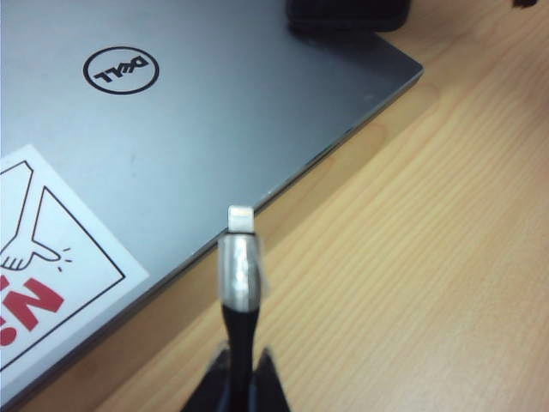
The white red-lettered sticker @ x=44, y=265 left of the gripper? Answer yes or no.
Yes.
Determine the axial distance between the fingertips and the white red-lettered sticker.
That'd be 2.4 inches.
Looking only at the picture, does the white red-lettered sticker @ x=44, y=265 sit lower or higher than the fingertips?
The white red-lettered sticker @ x=44, y=265 is higher in the picture.
